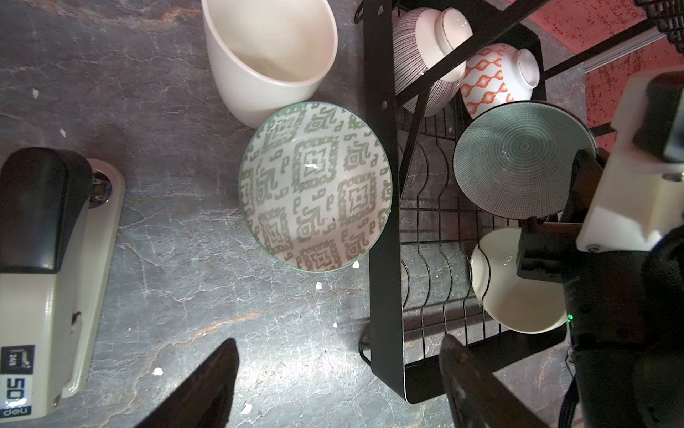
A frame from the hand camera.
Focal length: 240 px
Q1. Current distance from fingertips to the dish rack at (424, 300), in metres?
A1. Around 0.249 metres.

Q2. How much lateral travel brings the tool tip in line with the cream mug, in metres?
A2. 0.054 metres to the left.

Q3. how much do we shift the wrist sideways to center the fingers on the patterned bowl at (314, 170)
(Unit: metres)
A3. 0.020 metres to the left.

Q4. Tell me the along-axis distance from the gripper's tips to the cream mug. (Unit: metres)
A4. Around 0.184 metres.

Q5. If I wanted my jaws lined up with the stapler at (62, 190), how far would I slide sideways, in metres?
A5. 0.151 metres to the left.

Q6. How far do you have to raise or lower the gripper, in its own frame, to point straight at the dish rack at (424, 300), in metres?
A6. 0.146 metres down.

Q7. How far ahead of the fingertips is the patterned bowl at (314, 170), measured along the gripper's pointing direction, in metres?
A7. Around 0.156 metres.

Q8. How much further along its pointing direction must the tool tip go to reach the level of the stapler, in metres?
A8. Around 0.064 metres.

